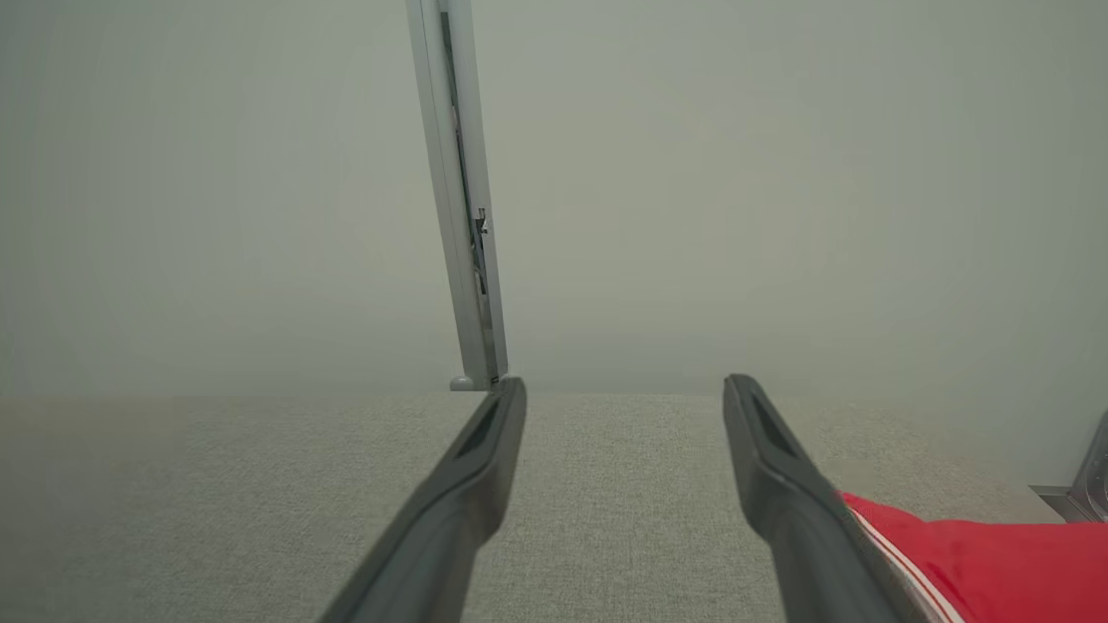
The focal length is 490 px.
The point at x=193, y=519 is 0.0 cm above the tabletop.
